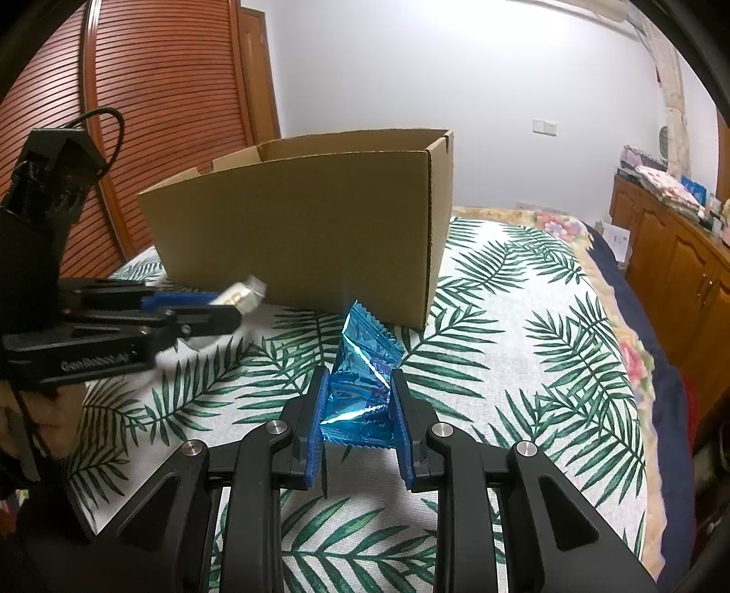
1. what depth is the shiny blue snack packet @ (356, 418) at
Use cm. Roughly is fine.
Estimated at 9 centimetres.
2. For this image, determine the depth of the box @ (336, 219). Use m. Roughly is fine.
Roughly 0.17 metres.
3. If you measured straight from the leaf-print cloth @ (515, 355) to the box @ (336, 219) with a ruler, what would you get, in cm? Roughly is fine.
Around 15 centimetres, point to point.
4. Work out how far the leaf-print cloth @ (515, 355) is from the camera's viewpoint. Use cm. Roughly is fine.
It's roughly 17 centimetres from the lens.
